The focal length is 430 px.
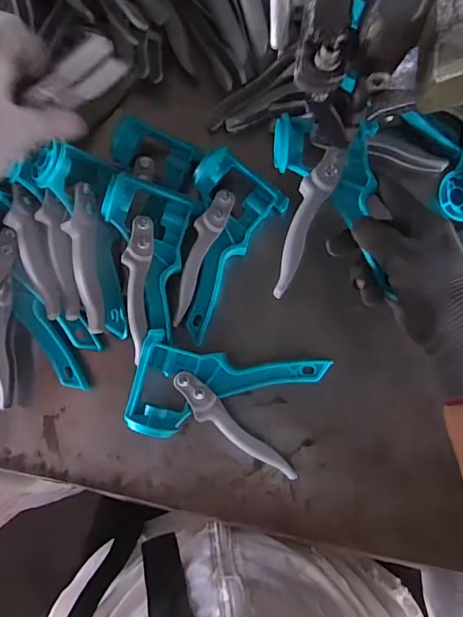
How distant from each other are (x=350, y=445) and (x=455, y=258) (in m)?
0.184

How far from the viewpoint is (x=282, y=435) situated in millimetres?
380

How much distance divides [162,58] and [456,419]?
42.3cm

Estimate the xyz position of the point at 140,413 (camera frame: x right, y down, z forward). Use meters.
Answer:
(-0.076, 0.087, 0.359)

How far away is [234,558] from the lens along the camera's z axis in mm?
367

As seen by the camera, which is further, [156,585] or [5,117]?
[156,585]

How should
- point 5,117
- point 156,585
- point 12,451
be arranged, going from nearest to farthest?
point 5,117, point 156,585, point 12,451

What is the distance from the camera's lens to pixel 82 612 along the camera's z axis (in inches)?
13.86

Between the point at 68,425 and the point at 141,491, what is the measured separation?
0.295 ft

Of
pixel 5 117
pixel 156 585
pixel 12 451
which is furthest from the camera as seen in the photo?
pixel 12 451

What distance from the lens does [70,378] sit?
0.396 m

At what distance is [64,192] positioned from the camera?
0.365 meters

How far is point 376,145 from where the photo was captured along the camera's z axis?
416 mm

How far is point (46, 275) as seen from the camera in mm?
375

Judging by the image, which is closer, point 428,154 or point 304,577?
point 304,577

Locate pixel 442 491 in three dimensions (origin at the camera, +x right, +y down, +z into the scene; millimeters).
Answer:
(169, 147, 346)

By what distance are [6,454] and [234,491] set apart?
0.207 meters

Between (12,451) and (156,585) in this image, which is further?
(12,451)

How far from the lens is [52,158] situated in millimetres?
349

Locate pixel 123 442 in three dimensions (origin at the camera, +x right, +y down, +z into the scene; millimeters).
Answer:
(-98, 121, 390)

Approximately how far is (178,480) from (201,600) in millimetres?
94

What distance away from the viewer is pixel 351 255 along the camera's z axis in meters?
0.348

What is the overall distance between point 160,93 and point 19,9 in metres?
0.143
